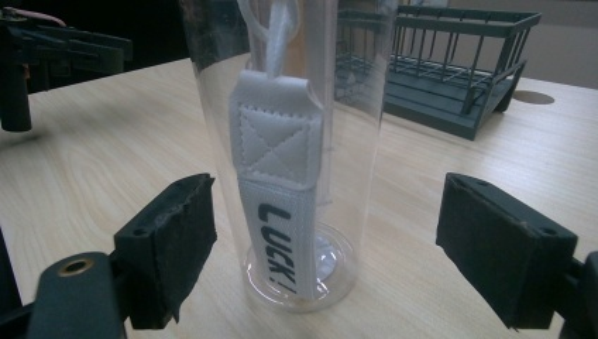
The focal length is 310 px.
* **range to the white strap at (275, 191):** 9.4 cm
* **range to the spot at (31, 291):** 17.5 cm
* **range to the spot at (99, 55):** 28.3 cm
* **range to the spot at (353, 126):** 11.1 cm
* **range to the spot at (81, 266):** 6.1 cm
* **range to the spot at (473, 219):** 8.2 cm
